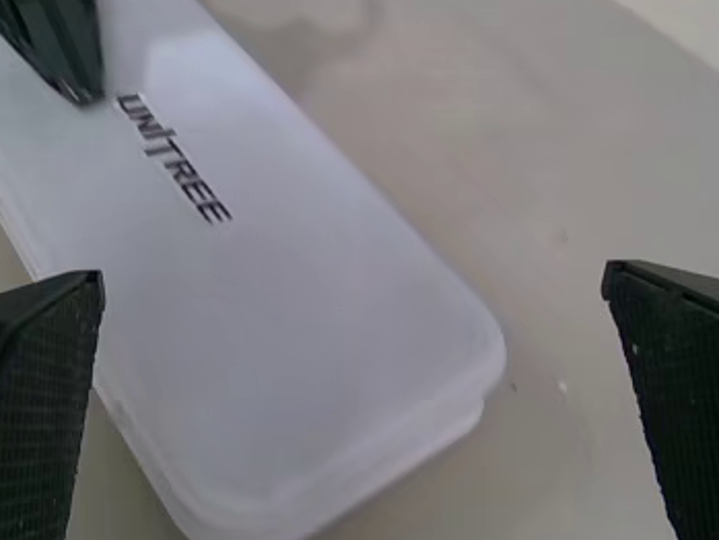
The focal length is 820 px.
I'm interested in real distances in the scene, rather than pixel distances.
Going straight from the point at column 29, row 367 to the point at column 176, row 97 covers 6.6 inches.
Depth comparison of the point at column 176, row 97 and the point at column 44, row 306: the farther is the point at column 176, row 97.
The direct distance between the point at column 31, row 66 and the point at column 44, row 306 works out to 6.5 inches.
